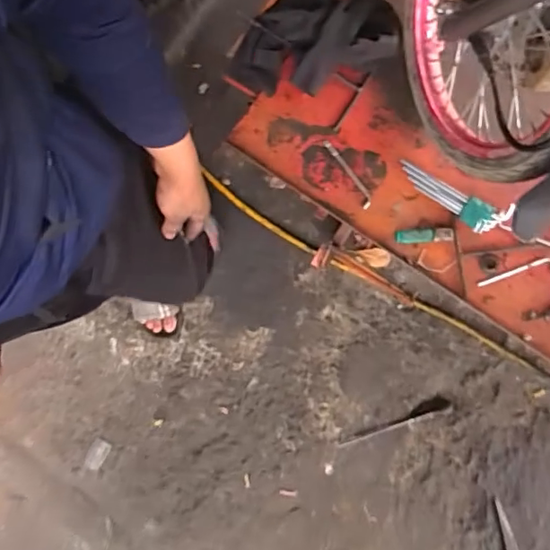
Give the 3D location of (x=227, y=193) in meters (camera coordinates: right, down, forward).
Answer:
(-0.126, -0.229, 1.433)

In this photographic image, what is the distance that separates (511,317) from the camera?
0.943 m

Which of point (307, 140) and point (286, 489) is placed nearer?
point (307, 140)

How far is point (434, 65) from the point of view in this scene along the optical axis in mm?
924

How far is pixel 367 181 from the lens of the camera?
992 millimetres

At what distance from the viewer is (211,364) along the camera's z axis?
1410 millimetres

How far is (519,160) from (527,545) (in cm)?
101.4

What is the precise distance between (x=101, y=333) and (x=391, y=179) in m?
0.861

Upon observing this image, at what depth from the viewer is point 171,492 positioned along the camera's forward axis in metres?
1.382

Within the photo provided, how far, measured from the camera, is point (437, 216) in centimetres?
96.0

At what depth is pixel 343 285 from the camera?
4.535ft

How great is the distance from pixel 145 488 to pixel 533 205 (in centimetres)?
109.5

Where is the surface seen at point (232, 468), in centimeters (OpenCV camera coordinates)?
(-9.6, 46.6, 138.9)

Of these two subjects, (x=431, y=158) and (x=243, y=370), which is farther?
(x=243, y=370)

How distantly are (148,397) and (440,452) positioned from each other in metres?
0.742

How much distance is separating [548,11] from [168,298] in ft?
2.405

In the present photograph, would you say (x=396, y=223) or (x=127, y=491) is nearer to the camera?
(x=396, y=223)

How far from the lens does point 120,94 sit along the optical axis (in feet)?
1.596

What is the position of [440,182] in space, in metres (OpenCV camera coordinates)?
(0.317, -0.178, 0.961)

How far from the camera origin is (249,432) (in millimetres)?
1382

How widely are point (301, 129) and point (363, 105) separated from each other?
135mm
